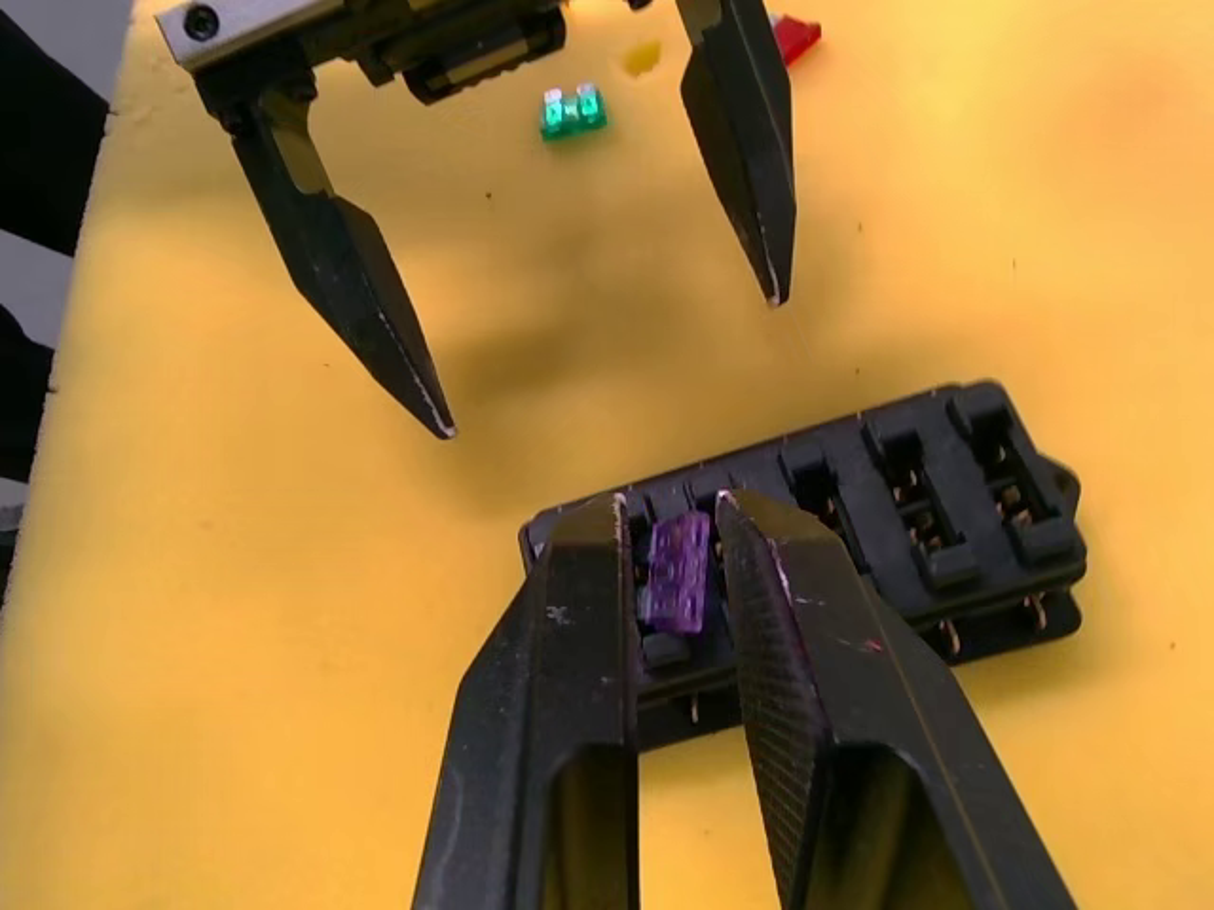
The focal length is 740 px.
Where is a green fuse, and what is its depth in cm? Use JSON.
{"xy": [575, 114], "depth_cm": 19.9}
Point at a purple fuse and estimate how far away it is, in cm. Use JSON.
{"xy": [672, 598], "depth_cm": 11.8}
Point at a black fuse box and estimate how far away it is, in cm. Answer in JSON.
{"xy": [951, 512], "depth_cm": 11.7}
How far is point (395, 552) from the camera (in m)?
0.17
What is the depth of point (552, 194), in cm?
19.6
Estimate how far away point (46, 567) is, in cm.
18.8
